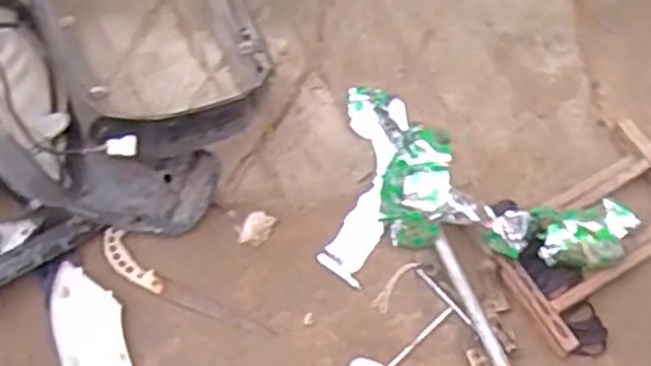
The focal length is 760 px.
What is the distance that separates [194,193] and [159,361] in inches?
11.71

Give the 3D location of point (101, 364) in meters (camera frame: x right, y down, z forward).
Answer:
(-0.361, 0.297, 1.293)

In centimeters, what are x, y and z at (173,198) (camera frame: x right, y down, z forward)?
(-26.4, 2.8, 139.3)

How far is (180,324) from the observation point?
4.367ft

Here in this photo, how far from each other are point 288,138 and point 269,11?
0.272 meters

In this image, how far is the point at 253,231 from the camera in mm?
1392

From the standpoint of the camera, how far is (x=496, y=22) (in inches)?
57.53

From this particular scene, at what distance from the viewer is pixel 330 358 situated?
128.9 centimetres

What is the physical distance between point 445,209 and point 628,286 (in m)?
0.352

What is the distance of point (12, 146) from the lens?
1067mm

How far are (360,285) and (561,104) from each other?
0.526 metres

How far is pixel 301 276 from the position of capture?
1361mm

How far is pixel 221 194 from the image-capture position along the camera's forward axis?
4.610 ft

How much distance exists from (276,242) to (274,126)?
22.4 cm

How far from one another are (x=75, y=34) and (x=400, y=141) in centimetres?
62.2

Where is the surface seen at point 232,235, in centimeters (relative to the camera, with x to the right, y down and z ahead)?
(-16.1, 9.4, 138.7)

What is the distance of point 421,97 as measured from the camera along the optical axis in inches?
58.35

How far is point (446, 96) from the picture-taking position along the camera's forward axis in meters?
1.481
